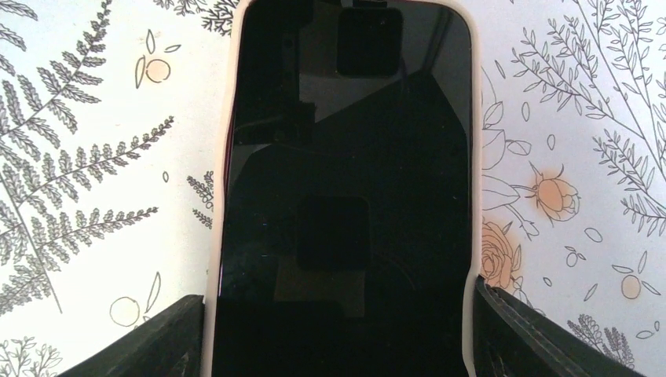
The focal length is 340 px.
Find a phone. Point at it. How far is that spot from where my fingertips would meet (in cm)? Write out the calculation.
Where the fingertips would meet: at (341, 311), depth ≈ 9.5 cm
Phone: at (343, 267), depth ≈ 9.3 cm
Forward = object depth - fingertip depth = 9.3 - 9.5 = -0.2 cm
Right of the fingertips ≈ 0.1 cm
Down from the fingertips ≈ -1.3 cm
Total distance = √(forward² + right² + down²) = √((-0.2)² + 0.1² + (-1.3)²) = 1.3 cm
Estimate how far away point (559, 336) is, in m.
0.065
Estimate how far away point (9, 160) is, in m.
0.095
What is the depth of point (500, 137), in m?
0.125
